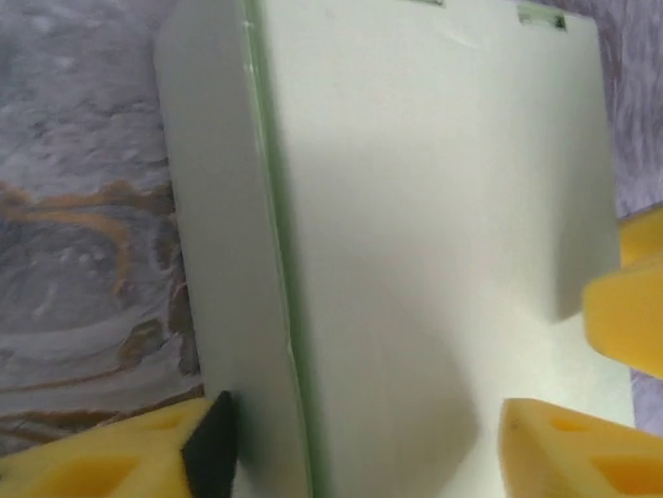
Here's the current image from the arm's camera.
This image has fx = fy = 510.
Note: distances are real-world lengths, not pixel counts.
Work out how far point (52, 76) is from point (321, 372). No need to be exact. It comes to 7 centimetres.
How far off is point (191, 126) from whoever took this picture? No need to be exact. 9 centimetres.
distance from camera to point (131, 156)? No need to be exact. 10 centimetres from the camera.
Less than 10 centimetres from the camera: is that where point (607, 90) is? Nope.
